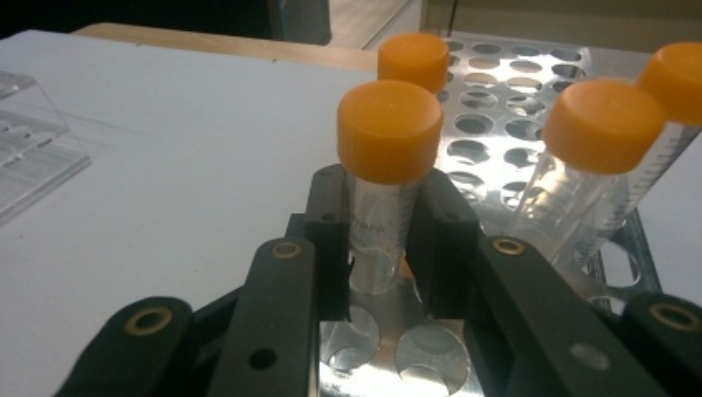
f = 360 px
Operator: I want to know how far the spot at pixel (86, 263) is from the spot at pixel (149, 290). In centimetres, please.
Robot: The spot at pixel (149, 290) lies at a distance from the spot at pixel (86, 263) of about 5.0 cm.
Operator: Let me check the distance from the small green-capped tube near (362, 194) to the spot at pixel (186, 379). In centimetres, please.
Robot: I can't spot any small green-capped tube.
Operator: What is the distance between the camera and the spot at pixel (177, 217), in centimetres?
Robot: From the lens, the spot at pixel (177, 217) is about 23.8 cm away.
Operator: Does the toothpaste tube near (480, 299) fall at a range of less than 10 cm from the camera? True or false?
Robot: I can't spot any toothpaste tube.
